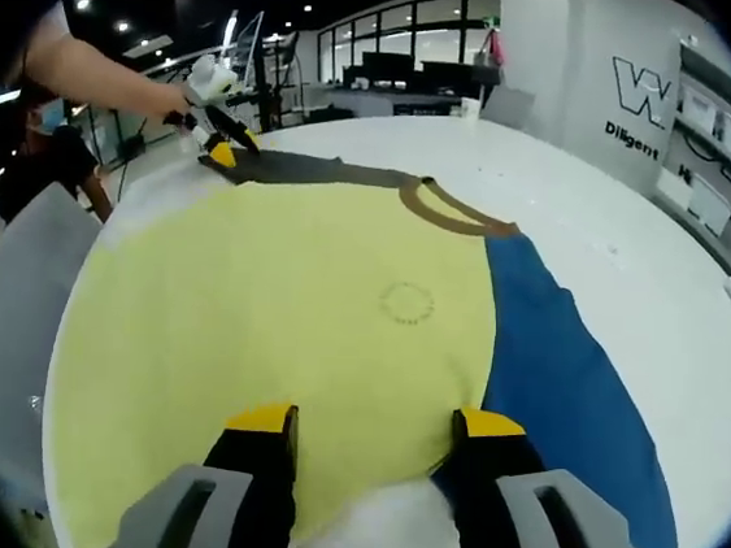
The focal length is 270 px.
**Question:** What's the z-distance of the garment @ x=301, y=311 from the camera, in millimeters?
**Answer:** 166

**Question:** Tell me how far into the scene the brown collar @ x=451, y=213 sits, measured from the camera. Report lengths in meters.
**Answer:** 0.255

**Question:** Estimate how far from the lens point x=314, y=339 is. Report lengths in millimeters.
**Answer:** 150

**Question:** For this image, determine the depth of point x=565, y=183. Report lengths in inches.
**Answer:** 15.2

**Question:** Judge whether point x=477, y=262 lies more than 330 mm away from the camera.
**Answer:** no

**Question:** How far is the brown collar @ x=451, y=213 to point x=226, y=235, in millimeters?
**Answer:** 216

